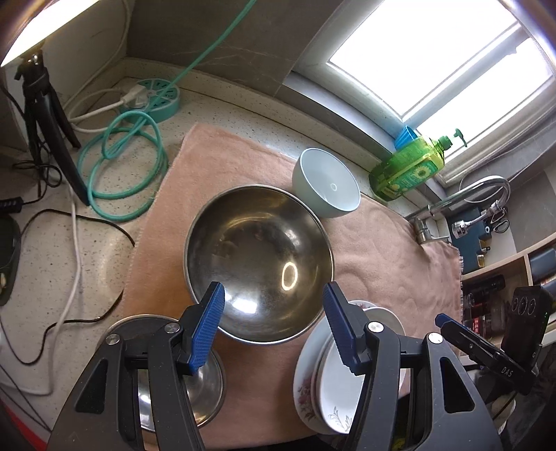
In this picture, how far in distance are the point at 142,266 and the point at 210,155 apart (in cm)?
17.2

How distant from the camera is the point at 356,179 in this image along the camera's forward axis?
19.48 inches

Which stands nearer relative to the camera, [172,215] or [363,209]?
[172,215]

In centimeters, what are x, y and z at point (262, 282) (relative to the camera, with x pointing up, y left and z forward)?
(-5.1, 1.1, 20.3)

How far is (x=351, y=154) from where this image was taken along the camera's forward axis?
49.3 cm

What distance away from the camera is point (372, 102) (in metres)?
0.463

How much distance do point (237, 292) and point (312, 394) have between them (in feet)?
0.477

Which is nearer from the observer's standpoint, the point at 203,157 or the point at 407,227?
the point at 203,157

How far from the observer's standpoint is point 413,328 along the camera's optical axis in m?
0.357

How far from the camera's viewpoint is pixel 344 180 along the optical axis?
1.061 ft

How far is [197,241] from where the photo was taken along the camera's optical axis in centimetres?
16.7

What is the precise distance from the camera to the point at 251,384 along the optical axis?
195 millimetres

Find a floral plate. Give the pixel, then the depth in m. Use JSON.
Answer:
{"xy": [306, 399], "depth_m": 0.188}

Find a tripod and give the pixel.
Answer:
[45, 115]

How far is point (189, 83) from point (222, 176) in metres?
0.263

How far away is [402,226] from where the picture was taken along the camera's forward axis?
1.510 feet

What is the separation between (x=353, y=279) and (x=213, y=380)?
25.3cm

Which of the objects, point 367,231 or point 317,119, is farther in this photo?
point 317,119

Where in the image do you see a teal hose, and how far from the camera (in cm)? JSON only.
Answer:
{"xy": [122, 173], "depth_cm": 24.0}

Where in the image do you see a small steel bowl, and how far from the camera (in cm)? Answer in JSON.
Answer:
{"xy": [204, 392], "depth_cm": 14.4}

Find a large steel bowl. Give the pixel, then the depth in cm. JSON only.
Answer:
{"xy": [257, 267], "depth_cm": 20.7}

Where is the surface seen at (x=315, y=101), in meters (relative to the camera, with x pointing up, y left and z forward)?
(0.275, -0.089, 0.391)
